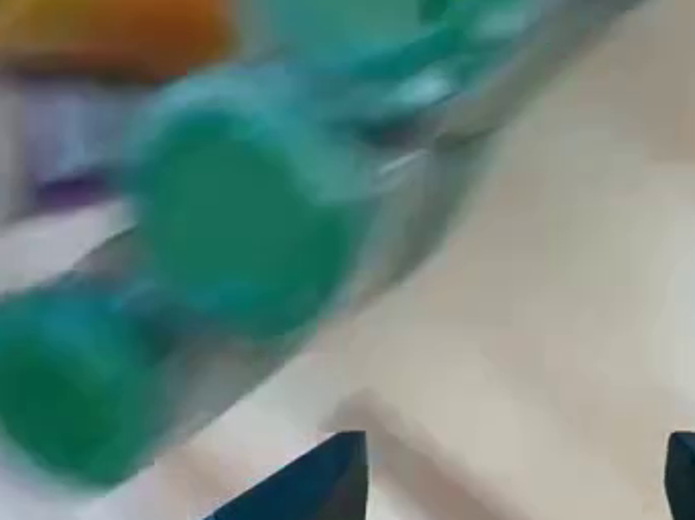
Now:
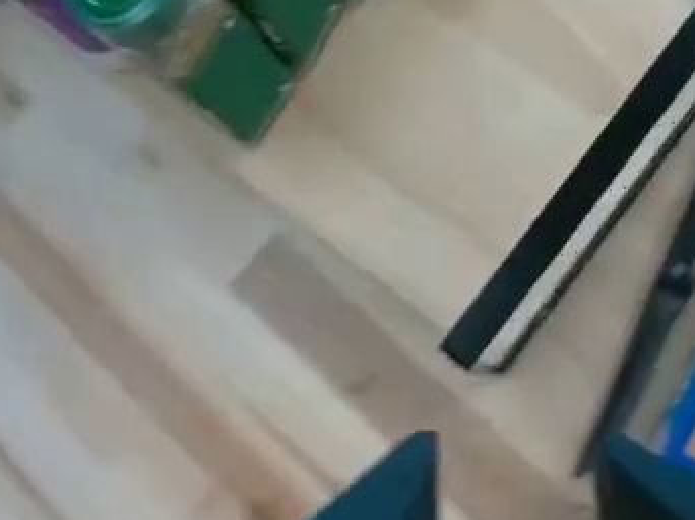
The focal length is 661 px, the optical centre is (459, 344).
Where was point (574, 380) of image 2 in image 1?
out of view
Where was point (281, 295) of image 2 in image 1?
[381, 451]
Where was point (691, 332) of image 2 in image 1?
out of view
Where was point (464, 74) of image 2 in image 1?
[670, 259]
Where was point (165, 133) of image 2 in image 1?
hidden
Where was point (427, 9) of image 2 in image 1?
[617, 140]
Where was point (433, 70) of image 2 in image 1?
[619, 247]
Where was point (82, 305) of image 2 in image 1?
hidden
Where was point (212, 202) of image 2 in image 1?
hidden
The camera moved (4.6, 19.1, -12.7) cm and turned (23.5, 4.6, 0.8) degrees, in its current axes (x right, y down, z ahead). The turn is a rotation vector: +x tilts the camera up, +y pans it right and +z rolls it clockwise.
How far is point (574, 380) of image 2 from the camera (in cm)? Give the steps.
Same point in image 1: out of view, so can't triangulate
Depth ≈ 35.3 cm
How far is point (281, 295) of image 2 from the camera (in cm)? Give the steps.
Same point in image 1: (381, 451)
Lens distortion: small
Corrected for the turn = (381, 451) rotated by (-23.5, -4.6, -0.8) degrees = (311, 774)
Parallax in y = 774 − 295 = 479 px
Pixels from centre = 774 − 344 = 430 px
Depth = (focal length × move down − pixels from centre × move ahead) / parallax = (661 × 19.1 − 430 × (-12.7)) / 479 = (12625.1 − (-5461)) / 479 = 18086.1 / 479 = 37.8 cm
